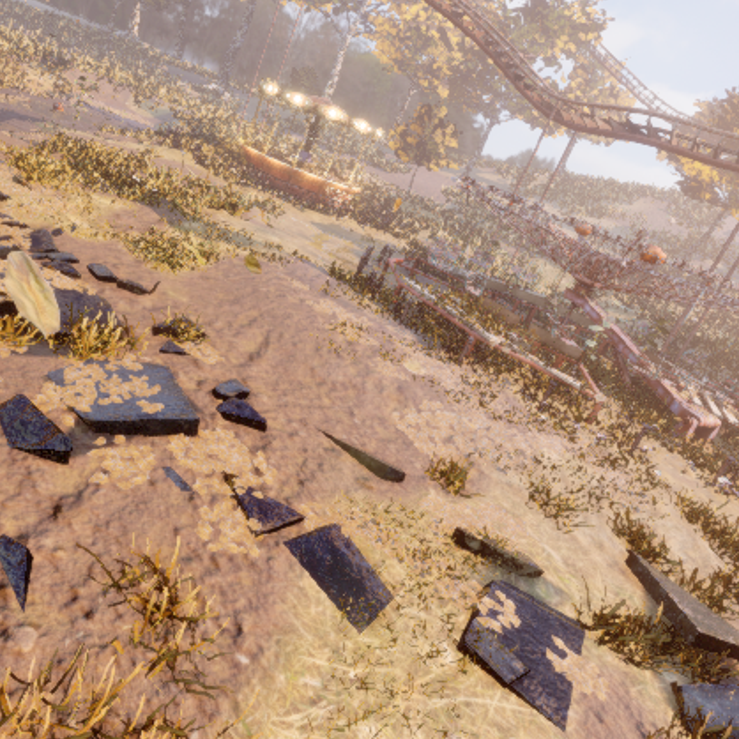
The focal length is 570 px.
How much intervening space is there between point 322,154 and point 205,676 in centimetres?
4805

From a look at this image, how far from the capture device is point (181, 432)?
7032 mm

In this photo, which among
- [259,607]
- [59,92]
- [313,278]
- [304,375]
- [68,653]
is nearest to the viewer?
[68,653]

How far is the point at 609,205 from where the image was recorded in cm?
6205

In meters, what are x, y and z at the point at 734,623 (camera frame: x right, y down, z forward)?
(5.06, 3.49, 8.79)

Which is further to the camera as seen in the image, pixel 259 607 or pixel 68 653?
pixel 259 607

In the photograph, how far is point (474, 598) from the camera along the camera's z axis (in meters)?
6.73

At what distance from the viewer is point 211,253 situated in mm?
14288

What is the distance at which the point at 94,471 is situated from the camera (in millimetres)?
5896

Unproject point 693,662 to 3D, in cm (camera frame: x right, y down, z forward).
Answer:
(363, 326, 711)

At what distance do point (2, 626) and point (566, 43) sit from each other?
66465 millimetres

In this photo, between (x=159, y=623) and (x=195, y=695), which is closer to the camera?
(x=195, y=695)

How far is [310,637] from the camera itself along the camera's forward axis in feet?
17.4

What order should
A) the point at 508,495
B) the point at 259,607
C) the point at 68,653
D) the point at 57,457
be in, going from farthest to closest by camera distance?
the point at 508,495 → the point at 57,457 → the point at 259,607 → the point at 68,653

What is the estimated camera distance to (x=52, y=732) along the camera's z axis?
3748 mm

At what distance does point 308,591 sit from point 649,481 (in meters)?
8.27

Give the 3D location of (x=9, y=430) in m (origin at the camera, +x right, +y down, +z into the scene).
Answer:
(-3.84, 0.64, 5.83)

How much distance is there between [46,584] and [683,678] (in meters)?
6.88

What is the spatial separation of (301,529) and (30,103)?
31.1m

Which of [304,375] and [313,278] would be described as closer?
[304,375]

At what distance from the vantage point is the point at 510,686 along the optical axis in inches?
228

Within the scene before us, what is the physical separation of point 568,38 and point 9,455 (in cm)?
6192

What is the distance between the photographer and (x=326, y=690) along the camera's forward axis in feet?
16.1
